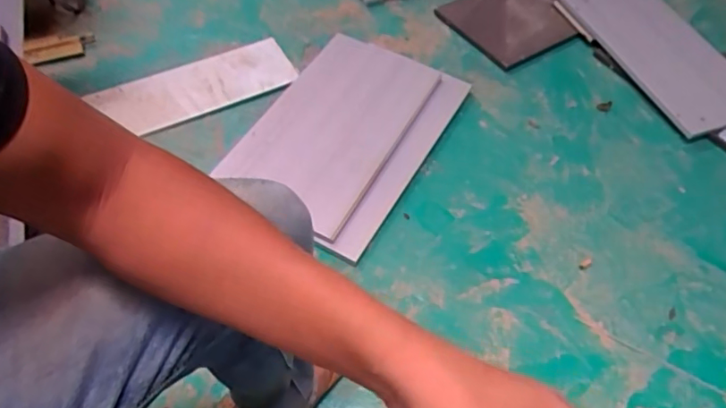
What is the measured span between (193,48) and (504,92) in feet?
2.687

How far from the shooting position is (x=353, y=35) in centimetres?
154.1

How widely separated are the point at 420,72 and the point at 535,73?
12.71 inches

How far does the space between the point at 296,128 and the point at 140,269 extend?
35.87 inches

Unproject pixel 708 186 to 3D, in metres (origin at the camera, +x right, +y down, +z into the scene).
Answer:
(0.784, -0.040, 1.245)

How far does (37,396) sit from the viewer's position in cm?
40.5

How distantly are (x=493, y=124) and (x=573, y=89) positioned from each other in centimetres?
26.9

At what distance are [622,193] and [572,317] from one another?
13.60 inches

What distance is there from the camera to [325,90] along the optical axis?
1.326m

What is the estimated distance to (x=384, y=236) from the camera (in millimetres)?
1145

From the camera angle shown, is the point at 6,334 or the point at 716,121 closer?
the point at 6,334

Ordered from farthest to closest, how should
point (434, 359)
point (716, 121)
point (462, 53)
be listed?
point (462, 53) > point (716, 121) > point (434, 359)

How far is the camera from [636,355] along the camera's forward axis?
38.79 inches

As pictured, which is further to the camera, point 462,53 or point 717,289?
point 462,53

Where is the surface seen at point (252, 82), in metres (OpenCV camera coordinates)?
(-0.276, -0.303, 1.369)

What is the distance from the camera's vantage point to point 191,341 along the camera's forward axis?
0.440m

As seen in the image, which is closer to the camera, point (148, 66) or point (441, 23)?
point (148, 66)

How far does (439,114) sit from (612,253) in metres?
0.488

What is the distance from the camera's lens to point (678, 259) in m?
1.128

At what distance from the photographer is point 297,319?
1.139 feet

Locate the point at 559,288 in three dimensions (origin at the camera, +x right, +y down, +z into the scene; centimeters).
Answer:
(38.9, 16.8, 108.5)

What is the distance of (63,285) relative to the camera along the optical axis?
0.432 metres

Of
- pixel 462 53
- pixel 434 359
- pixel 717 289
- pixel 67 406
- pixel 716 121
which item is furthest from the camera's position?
pixel 462 53
